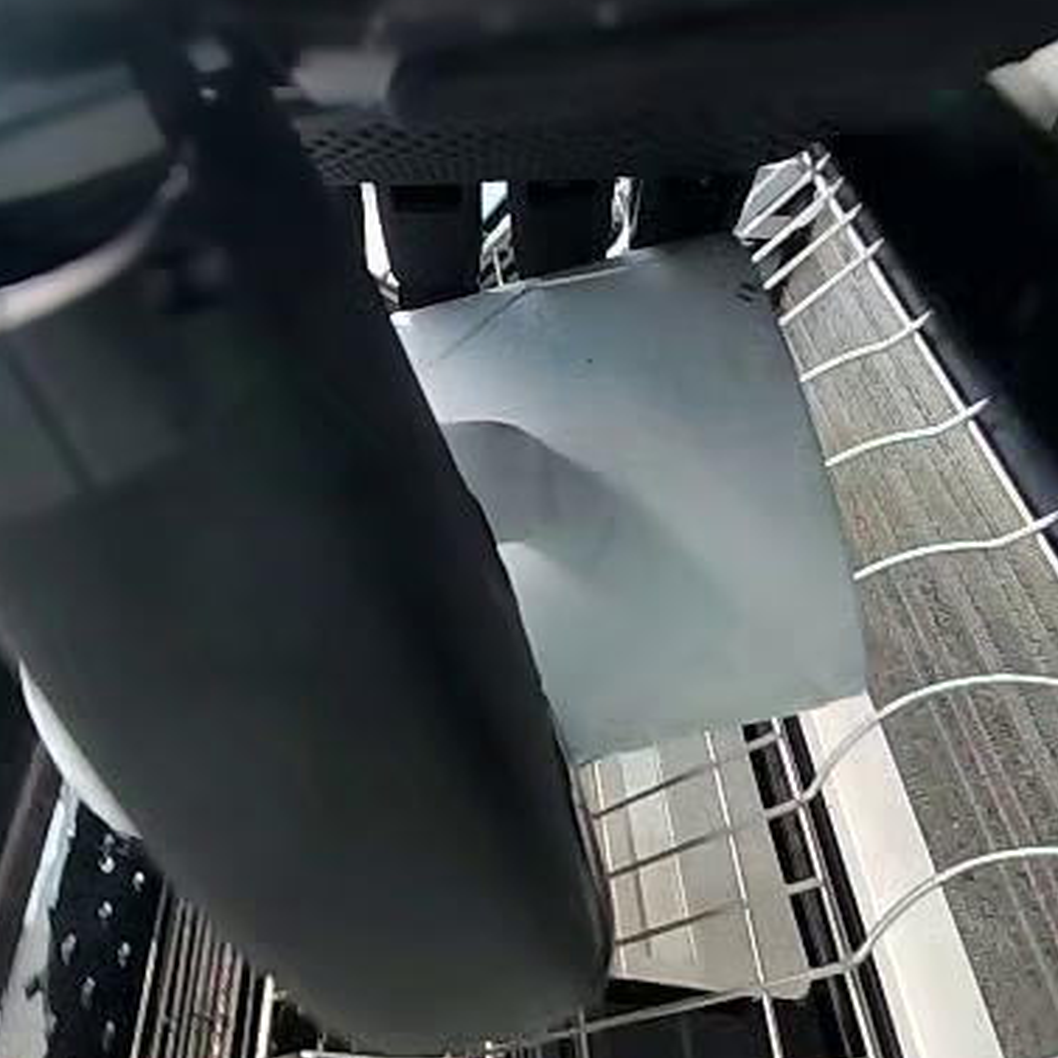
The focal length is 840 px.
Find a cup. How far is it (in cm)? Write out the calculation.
Location: (663, 489)
Opposite edges: (575, 277), (711, 725)
Apparent span = sqrt((711 - 575)**2 + (725 - 277)**2) = 468 px
Real span ~ 6.3 cm
Distance from the camera = focal length * real span / apparent span = 840 * 6.3 / 468 = 11.3 cm
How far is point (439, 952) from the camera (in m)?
0.063
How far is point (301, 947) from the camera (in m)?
0.061
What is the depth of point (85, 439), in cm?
4.4
